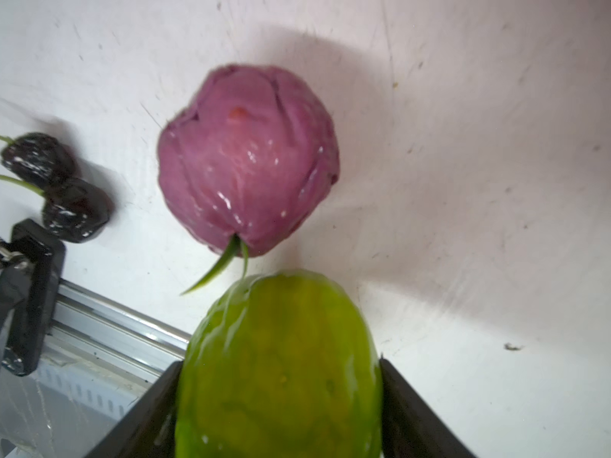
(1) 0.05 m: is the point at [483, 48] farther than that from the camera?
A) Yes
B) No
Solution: A
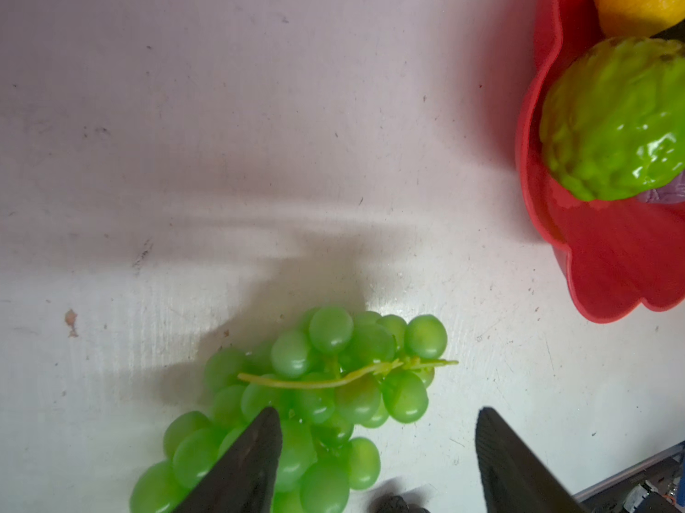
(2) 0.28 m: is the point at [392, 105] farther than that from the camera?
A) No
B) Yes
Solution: A
